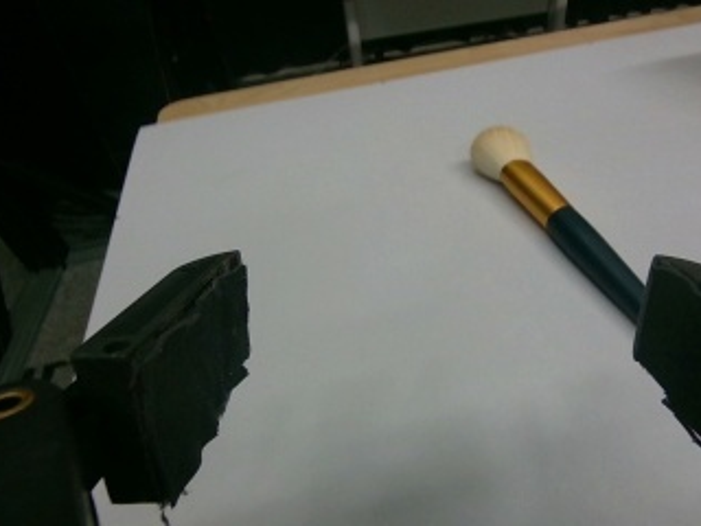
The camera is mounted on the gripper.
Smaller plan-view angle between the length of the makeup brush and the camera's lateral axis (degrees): 70
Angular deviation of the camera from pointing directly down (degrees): 48
